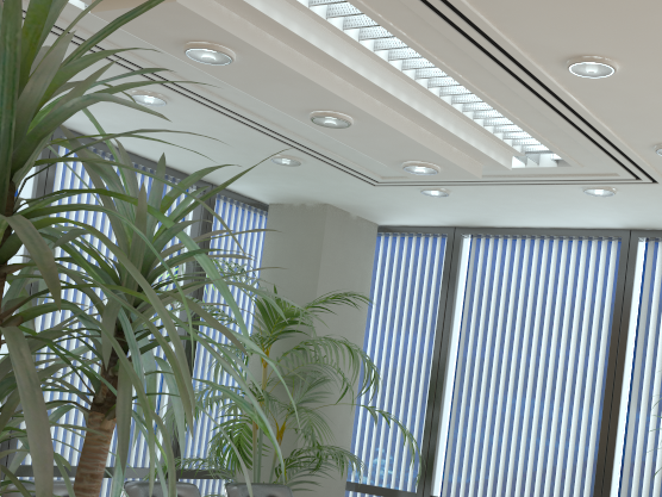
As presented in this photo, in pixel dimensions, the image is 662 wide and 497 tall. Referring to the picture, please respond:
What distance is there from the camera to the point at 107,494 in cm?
773

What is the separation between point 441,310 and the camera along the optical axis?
8803 mm

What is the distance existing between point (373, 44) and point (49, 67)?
12.3 feet

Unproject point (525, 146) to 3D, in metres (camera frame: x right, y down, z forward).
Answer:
(1.15, -0.60, 6.26)

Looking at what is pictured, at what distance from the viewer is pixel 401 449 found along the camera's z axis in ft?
29.3

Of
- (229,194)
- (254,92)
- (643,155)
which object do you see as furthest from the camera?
(229,194)

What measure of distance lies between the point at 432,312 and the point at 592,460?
1.91 meters

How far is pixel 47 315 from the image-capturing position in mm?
7194

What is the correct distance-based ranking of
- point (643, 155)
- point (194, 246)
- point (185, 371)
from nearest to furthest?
point (185, 371) → point (194, 246) → point (643, 155)

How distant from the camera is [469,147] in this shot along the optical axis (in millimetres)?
5911

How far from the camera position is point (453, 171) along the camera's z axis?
615 centimetres

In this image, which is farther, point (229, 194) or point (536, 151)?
point (229, 194)

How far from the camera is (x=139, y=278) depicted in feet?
3.95

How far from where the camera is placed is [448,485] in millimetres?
8612

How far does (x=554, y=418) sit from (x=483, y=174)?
2343 millimetres

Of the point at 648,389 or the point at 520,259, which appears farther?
the point at 520,259

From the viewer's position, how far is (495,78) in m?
5.02

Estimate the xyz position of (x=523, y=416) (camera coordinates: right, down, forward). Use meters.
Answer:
(1.56, 1.36, 8.37)

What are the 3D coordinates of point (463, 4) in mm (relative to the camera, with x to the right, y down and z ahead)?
(518, -941, 4173)

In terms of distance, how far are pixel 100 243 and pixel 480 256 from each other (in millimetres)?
3141

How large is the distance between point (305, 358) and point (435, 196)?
1.78 metres

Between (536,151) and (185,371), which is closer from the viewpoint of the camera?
(185,371)

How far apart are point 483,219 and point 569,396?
1.56 m
